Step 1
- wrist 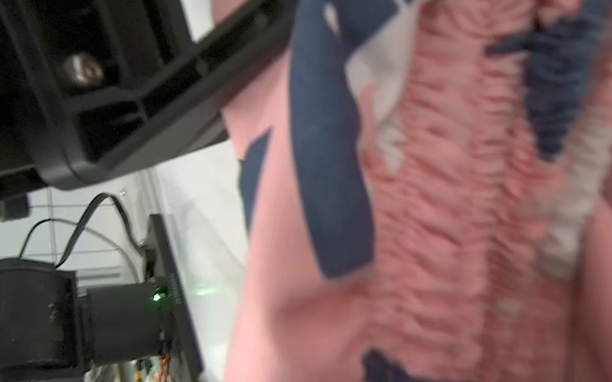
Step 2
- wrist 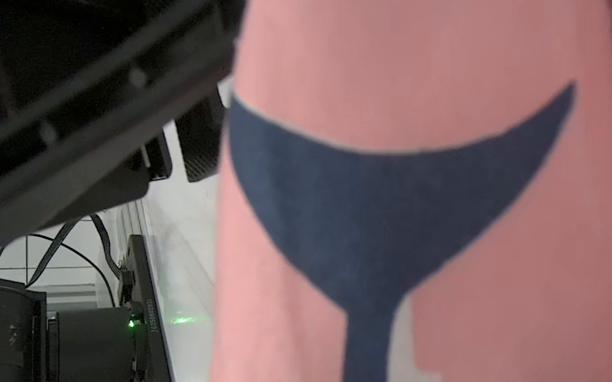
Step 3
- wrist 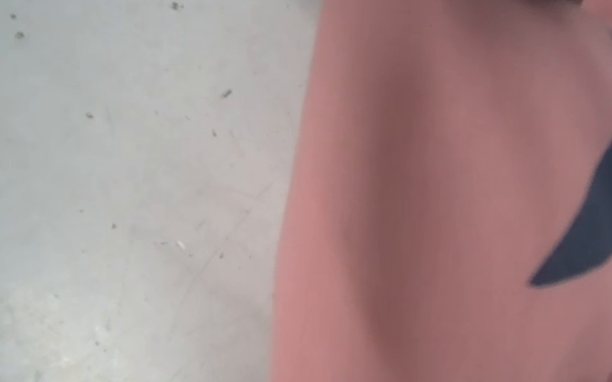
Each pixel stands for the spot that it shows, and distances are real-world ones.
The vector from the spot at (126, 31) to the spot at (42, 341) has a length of 7.2cm.
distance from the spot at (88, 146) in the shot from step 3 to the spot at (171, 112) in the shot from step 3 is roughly 2.0cm
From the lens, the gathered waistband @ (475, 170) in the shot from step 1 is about 6.8cm away.
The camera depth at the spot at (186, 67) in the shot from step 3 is 12.1cm.
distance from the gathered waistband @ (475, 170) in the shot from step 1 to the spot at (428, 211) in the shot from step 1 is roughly 1.0cm
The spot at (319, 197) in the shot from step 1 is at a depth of 6.2cm.
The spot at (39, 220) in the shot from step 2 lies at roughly 9.7cm from the camera.
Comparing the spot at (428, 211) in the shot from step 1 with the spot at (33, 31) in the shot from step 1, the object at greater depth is the spot at (33, 31) in the shot from step 1.
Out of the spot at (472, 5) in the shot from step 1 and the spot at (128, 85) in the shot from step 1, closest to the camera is the spot at (472, 5) in the shot from step 1.
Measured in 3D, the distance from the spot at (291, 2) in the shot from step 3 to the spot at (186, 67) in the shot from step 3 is 3.2cm.
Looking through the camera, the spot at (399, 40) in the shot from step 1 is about 6.5cm away.
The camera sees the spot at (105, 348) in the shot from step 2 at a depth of 34.4cm.
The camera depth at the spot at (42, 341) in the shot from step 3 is 10.7cm.
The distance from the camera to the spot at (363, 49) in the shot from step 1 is 6.4cm.
